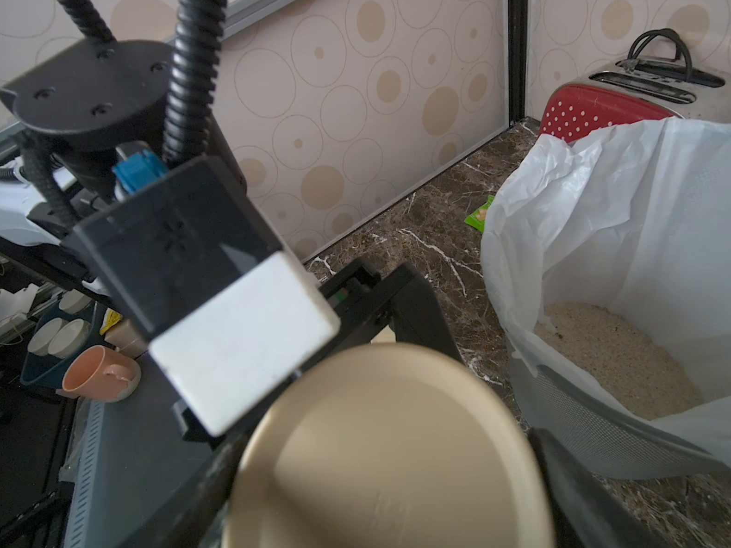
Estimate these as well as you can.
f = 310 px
Input: The spot at (x=370, y=113) is how far from the camera (cm)? Roughly is fine.
Output: 68 centimeters
Input: Please identify which of the spot at (x=363, y=234) and the spot at (x=192, y=505) is nearest the camera.
Output: the spot at (x=192, y=505)
Input: How much more distant from the viewpoint is the spot at (x=362, y=169) than the spot at (x=701, y=223) (cm)? Roughly is fine.
Output: 48 centimeters
Input: Report the depth value at the spot at (x=667, y=337). Answer in cm. Roughly is fine.
Output: 36 centimeters
Input: For this image, determine the depth of the spot at (x=531, y=192). Answer in cm. Roughly is fine.
Output: 27 centimeters
Input: Find the distance between the spot at (x=701, y=223) and the spot at (x=192, y=505). Answer in cm. Roughly is fine.
Output: 43 centimeters
Input: Quick check: how far is the spot at (x=531, y=192) from the spot at (x=362, y=169) (cm)? Roughly is fine.
Output: 53 centimeters
Input: distance the spot at (x=370, y=113) and the spot at (x=667, y=337)
Answer in cm. Roughly is fine.
Output: 63 centimeters
